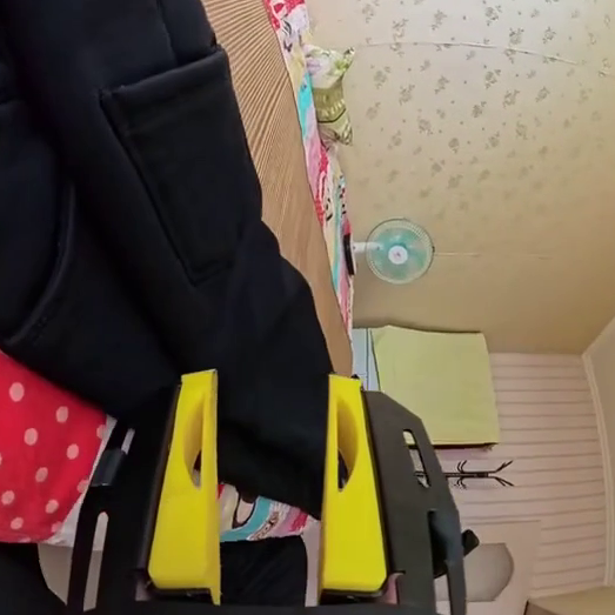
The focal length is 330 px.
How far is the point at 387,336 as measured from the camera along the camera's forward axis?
301.7 cm

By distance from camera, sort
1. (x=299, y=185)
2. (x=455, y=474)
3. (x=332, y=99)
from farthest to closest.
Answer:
(x=455, y=474) > (x=332, y=99) > (x=299, y=185)

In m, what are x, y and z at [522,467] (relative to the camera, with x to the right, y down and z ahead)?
(2.058, 1.355, 2.516)

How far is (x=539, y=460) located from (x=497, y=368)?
0.999 meters

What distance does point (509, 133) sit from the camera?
1.593m

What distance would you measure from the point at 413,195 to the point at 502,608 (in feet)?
11.073

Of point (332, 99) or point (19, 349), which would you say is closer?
point (19, 349)

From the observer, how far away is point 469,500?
7.909ft

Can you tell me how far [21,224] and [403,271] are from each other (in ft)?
6.759

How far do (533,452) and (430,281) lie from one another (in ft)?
6.256

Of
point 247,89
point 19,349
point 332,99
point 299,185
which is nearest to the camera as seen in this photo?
point 19,349

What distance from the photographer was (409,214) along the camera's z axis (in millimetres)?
2141

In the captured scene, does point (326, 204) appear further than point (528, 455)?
No

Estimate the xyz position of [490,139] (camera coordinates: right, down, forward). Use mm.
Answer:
(1025, -985, 1646)

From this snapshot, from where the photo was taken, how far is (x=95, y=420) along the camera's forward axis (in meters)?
0.169

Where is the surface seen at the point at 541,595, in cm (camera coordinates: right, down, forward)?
(223.6, 236.8, 181.4)

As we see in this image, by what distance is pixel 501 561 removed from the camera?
2067 mm

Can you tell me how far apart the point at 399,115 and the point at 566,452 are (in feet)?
10.558

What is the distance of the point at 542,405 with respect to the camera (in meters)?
2.828

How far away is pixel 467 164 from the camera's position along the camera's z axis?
1797 mm

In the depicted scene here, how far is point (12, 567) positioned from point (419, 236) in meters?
2.074

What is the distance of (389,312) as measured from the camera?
2941 mm

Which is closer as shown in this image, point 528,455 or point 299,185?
point 299,185
